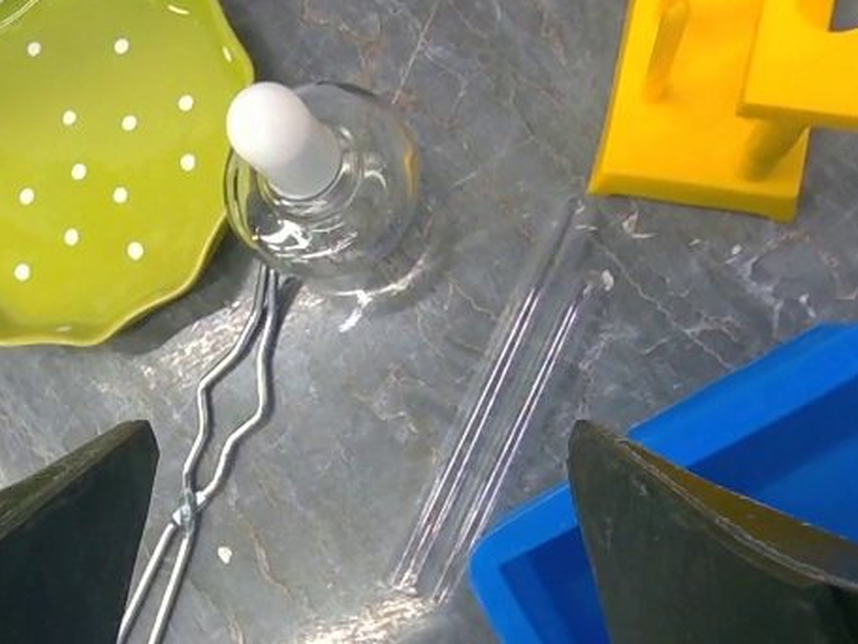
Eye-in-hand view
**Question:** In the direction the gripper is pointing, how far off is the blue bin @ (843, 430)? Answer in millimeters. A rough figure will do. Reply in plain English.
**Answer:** The blue bin lies ahead of the gripper tips, along the gripper axis, by 72 mm.

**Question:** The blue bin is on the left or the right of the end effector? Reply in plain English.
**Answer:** For alignment with the blue bin, the direction of travel is right.

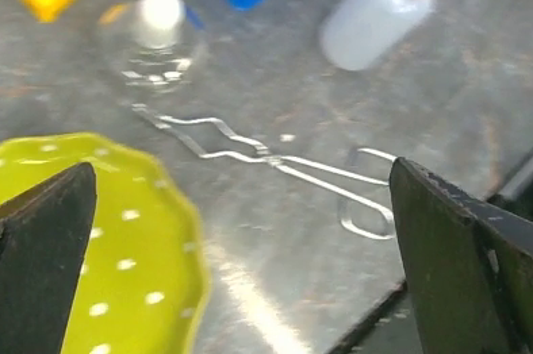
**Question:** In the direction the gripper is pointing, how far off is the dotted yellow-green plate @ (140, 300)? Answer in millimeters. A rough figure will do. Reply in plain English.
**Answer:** The dotted yellow-green plate lies ahead of the gripper tips, along the gripper axis, by 50 mm.

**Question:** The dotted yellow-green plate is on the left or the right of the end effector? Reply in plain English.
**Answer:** For alignment with the dotted yellow-green plate, the direction of travel is left.

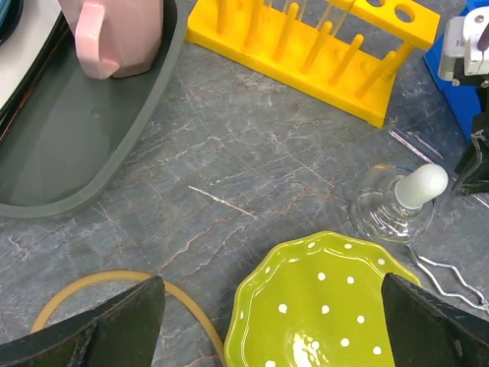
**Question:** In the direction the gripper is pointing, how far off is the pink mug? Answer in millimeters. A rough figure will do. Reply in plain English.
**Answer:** The pink mug lies ahead of the gripper tips, along the gripper axis, by 231 mm.

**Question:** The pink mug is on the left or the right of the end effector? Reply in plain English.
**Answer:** For alignment with the pink mug, the direction of travel is left.

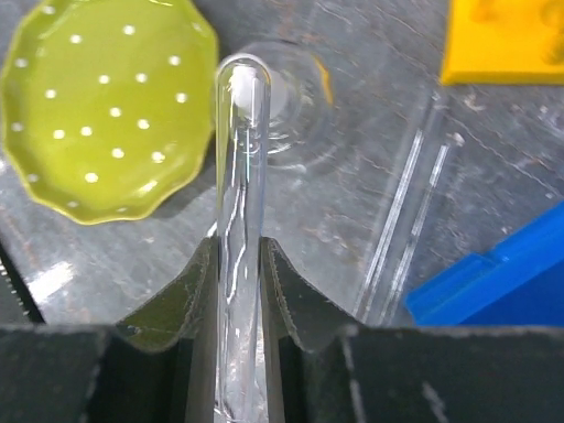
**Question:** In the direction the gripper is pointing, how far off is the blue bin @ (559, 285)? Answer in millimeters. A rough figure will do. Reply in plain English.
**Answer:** The blue bin lies ahead of the gripper tips, along the gripper axis, by 42 mm.

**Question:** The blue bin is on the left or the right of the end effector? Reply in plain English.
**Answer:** For alignment with the blue bin, the direction of travel is right.

